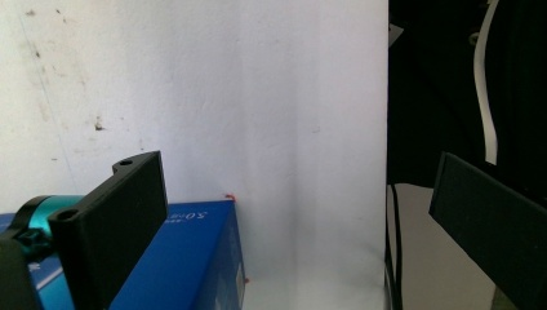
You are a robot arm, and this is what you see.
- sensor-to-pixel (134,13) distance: 0.226 m.
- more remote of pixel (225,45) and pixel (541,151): Pixel (541,151).
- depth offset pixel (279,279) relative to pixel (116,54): 0.058 m.
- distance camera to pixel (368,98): 0.240 m.
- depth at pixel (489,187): 0.074 m.
